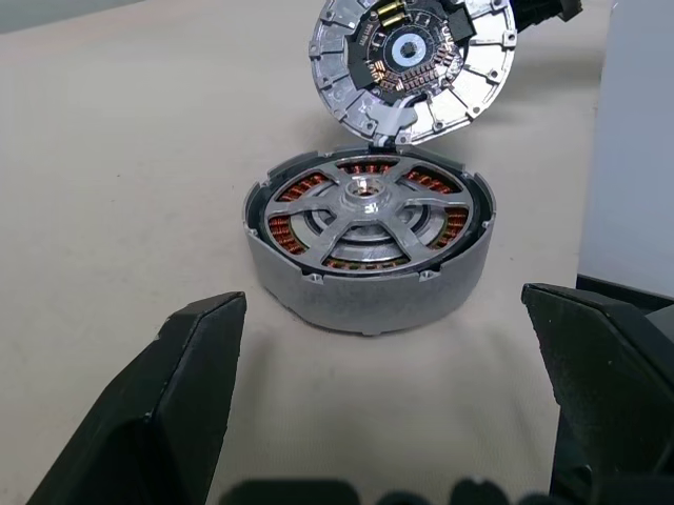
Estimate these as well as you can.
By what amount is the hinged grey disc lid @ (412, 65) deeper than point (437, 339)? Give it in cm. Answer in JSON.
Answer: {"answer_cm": 3.9}
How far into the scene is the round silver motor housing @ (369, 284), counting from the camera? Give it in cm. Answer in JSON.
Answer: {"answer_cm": 12.4}
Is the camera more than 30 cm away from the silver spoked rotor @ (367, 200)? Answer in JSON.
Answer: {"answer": false}
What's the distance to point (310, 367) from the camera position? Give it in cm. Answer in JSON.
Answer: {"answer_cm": 13.8}
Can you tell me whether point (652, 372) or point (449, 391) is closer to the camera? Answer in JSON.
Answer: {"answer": "point (652, 372)"}
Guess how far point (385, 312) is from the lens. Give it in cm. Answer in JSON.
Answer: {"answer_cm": 13.4}
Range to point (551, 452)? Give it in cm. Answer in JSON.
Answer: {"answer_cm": 11.3}
